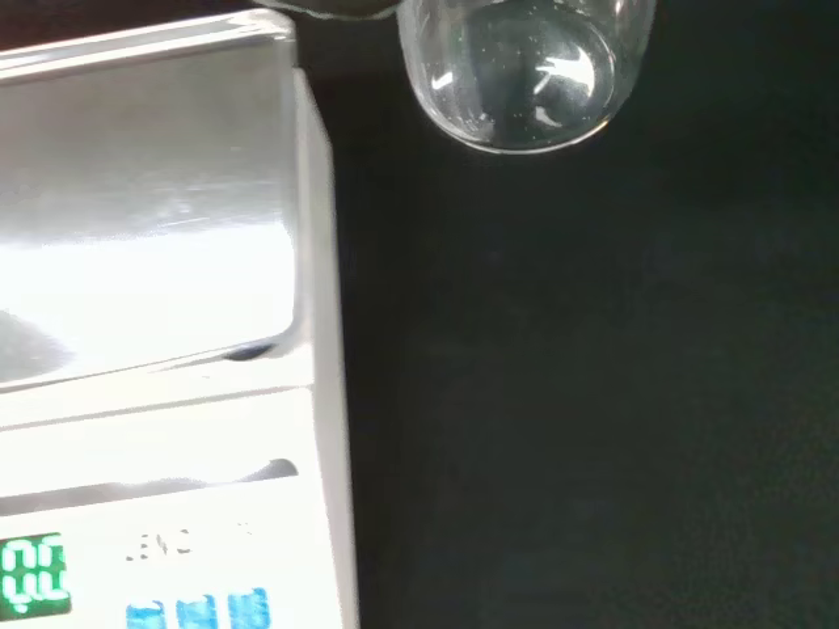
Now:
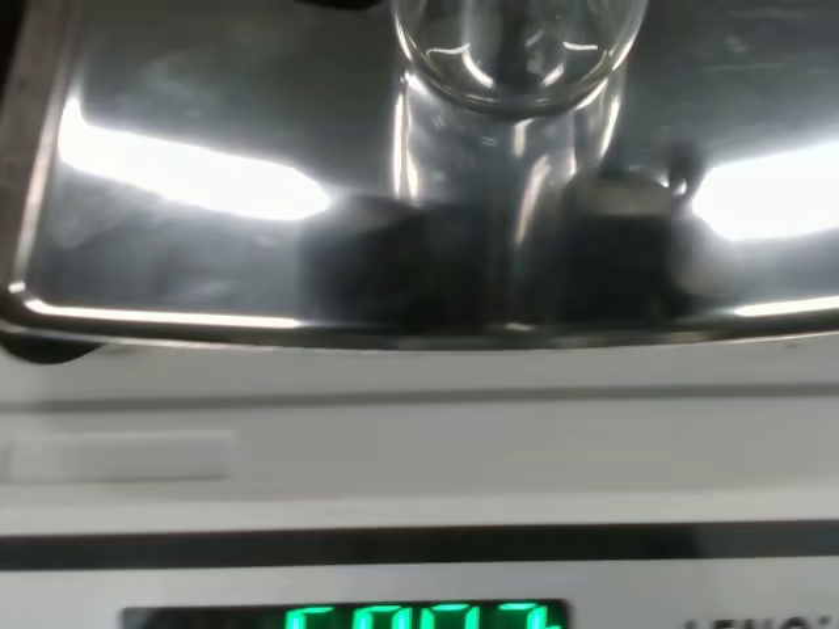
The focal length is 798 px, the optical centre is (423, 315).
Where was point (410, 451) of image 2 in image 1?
out of view
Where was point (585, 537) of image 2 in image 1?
[70, 493]
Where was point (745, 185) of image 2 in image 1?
[168, 290]
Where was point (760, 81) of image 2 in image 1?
[195, 228]
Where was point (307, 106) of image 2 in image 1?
out of view
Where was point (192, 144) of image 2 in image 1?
out of view
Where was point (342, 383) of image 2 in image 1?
out of view
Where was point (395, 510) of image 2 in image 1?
out of view
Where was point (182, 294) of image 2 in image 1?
out of view
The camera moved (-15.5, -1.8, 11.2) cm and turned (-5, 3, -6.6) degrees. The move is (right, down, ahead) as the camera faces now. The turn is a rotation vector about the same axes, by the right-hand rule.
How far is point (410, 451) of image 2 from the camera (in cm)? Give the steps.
Match in image 1: out of view, so can't triangulate
Estimated depth: about 14.2 cm
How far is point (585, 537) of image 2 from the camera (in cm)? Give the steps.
Match in image 1: (70, 493)
Lens distortion: small
Corrected for the turn = (70, 493) rotated by (5, -3, 6.6) degrees = (10, 380)
Shift in x = 10 - 585 = -575 px
Pixels from centre = 10 - 423 = -413 px
Depth = (focal length * move right - pixels from centre * move ahead) / shift = (798 * (-15.5) - (-413) * 11.2) / (-575) = (-12369 - (-4625.6)) / (-575) = -7743.4 / (-575) = 13.5 cm
